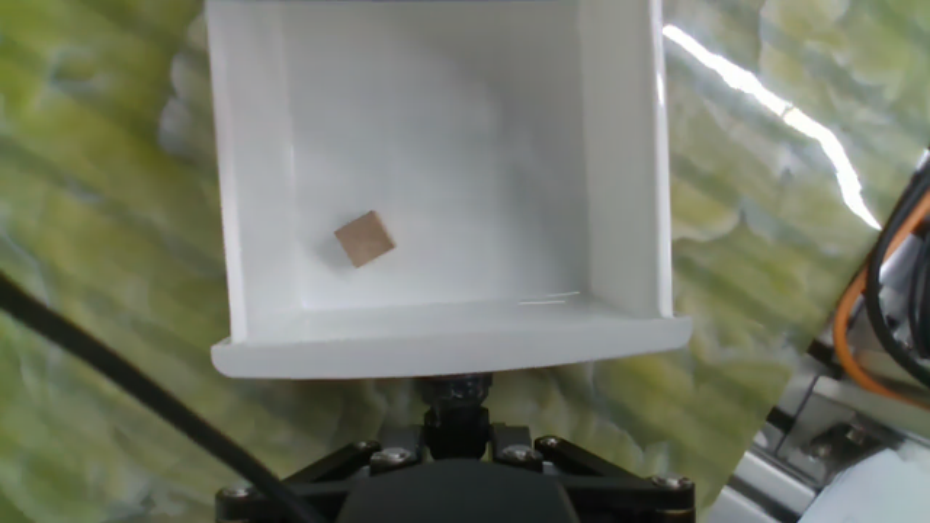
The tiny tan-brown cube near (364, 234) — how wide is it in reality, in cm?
Maybe 2.1 centimetres.
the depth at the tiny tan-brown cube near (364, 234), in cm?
Roughly 30.8 centimetres from the viewpoint.
